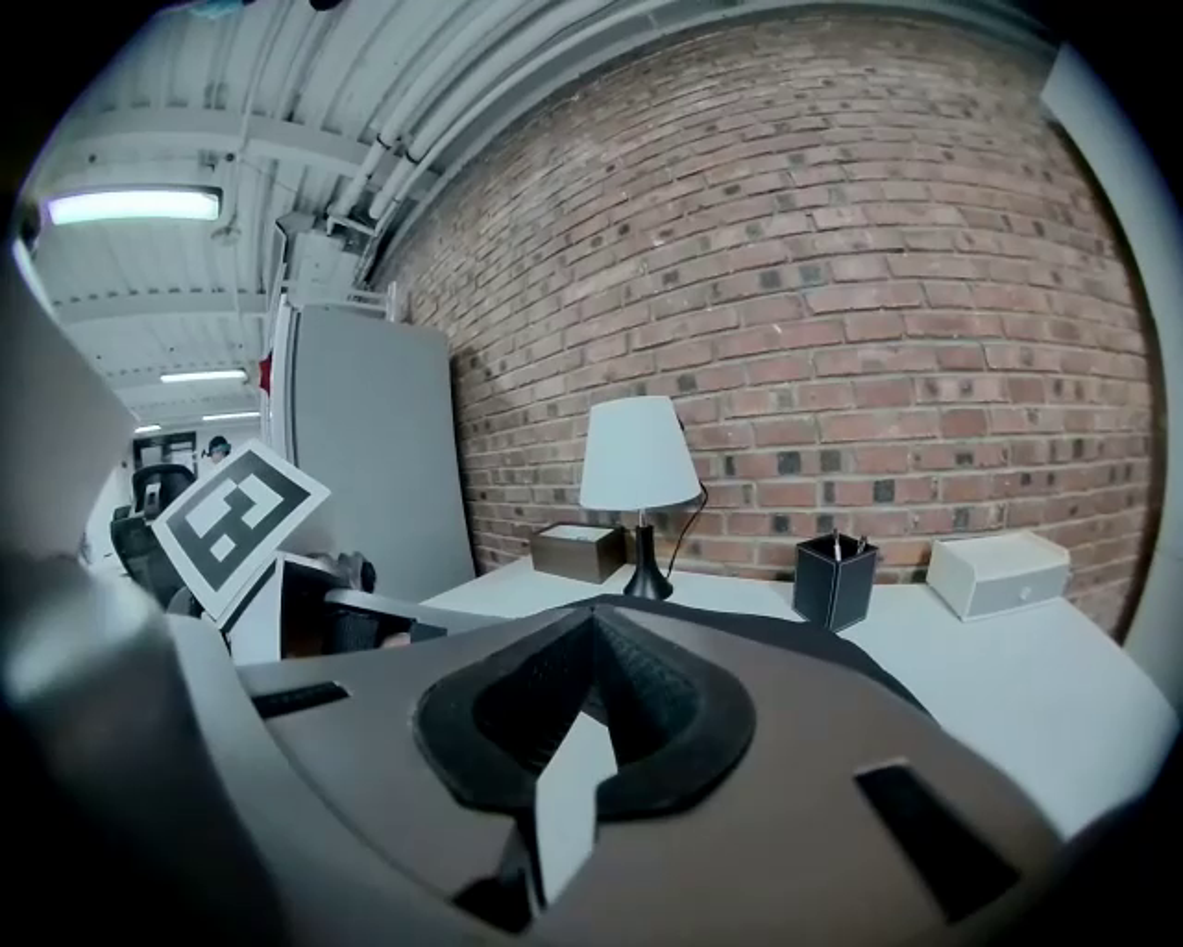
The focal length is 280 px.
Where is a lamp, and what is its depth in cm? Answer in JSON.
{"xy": [638, 465], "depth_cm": 42.2}
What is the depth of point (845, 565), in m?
0.28
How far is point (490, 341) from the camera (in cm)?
87.2
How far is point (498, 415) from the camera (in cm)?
88.7
